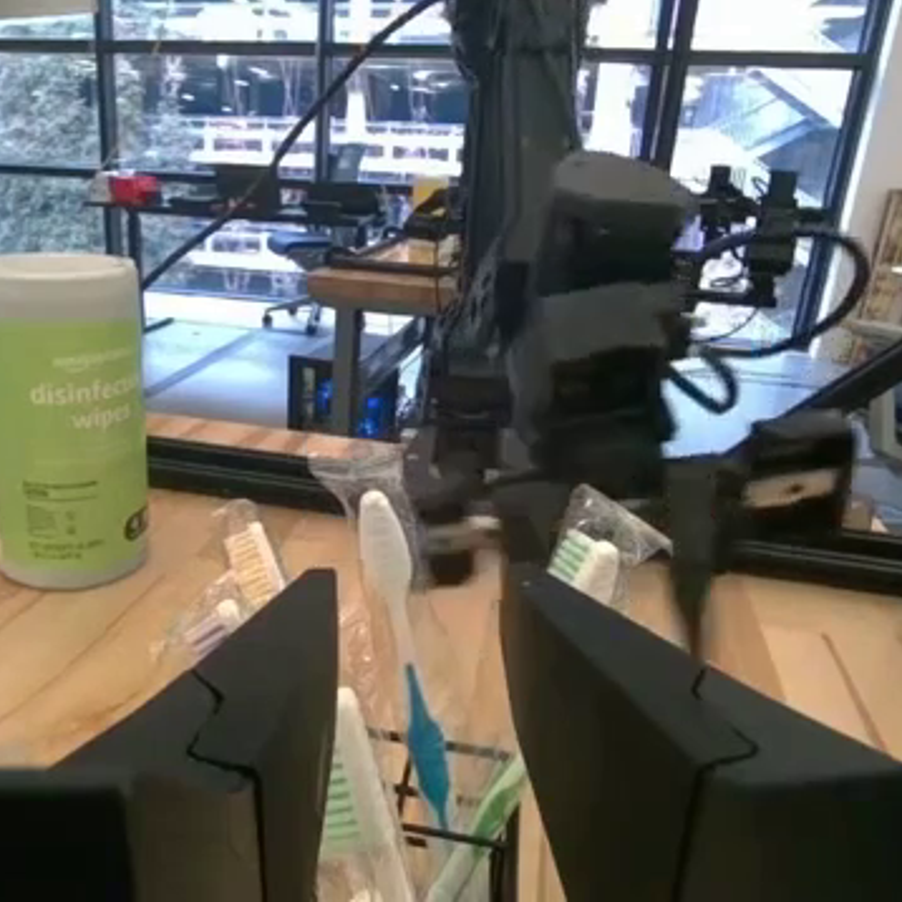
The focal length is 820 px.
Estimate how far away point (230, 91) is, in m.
4.455
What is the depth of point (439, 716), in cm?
26.5
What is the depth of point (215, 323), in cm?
450.8
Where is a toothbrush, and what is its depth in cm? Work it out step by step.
Pixel: (384, 548)
Opposite edges: (372, 491), (439, 825)
Span in pixels = √((439 − 372)² + (825 − 491)²) = 341 px
Actual span ≈ 10.7 cm
Depth = focal length × actual span ÷ span in pixels = 820 × 10.7 ÷ 341 = 25.7 cm
